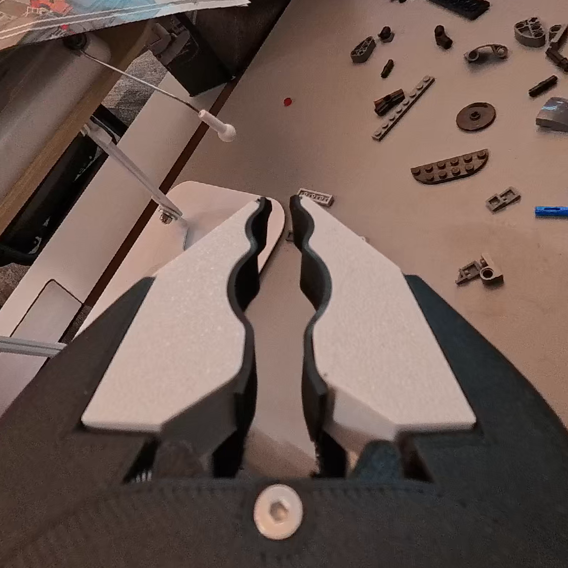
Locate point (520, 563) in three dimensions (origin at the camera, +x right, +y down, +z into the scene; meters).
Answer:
(0.027, 0.031, 0.049)

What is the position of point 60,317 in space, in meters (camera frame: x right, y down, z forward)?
(-0.236, 0.031, 0.415)

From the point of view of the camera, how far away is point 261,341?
0.275 metres

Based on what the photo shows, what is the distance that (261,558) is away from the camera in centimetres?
4.9

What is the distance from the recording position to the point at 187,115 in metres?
0.455

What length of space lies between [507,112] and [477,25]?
0.098 meters

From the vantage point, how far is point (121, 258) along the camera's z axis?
0.402 meters

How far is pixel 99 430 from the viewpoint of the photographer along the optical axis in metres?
0.066

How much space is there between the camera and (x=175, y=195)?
1.288 ft

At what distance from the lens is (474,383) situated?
7.2 cm

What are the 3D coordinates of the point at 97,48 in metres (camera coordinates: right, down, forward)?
(-0.097, -0.123, 0.188)

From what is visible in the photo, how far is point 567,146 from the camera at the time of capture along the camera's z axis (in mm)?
218

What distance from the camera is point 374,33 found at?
342mm
